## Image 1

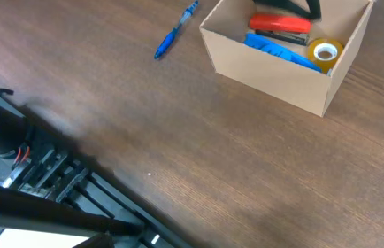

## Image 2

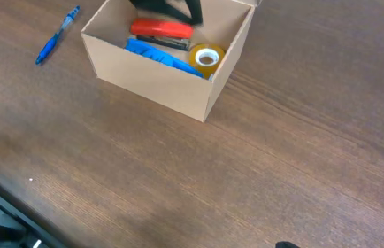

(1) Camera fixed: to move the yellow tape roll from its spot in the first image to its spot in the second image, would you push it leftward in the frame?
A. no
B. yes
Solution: B.
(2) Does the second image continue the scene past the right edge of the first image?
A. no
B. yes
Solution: B.
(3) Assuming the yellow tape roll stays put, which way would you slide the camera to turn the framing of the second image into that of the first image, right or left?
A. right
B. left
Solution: B.
